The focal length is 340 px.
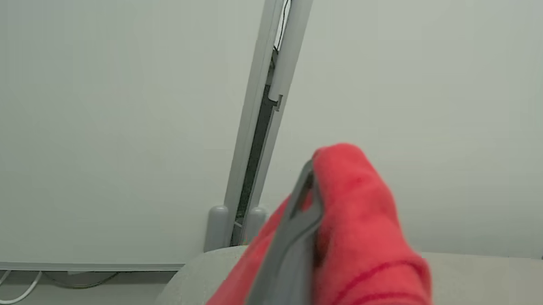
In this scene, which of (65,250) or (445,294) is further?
(65,250)

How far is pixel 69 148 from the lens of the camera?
61.8 cm

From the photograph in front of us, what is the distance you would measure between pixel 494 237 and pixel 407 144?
1.677 feet

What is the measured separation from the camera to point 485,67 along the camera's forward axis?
2.086 feet

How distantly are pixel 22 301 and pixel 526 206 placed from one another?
1.26m

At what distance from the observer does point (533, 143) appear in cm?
75.3

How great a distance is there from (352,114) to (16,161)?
59.0 centimetres

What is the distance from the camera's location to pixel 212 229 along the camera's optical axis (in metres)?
0.74

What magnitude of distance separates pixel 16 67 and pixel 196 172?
0.31 m

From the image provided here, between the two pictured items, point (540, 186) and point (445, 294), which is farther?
point (540, 186)

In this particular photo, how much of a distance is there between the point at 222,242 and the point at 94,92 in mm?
384

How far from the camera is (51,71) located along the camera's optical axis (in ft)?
1.83

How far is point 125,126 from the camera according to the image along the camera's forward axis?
2.011 ft

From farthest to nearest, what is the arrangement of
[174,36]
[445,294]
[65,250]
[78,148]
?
[65,250] → [78,148] → [174,36] → [445,294]

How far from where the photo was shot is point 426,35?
59.3 cm

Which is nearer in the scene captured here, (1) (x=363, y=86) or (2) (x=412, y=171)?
(1) (x=363, y=86)

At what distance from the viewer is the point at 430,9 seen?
1.871 feet

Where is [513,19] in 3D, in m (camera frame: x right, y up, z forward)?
(0.487, 0.273, 0.591)

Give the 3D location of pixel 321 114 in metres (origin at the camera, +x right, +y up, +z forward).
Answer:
(0.099, 0.075, 0.649)

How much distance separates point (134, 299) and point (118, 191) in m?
0.26

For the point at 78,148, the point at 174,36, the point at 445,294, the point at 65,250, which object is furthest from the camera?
the point at 65,250

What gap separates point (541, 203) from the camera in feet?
2.85

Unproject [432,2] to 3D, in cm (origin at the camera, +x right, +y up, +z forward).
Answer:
(29.4, 27.8, 56.4)
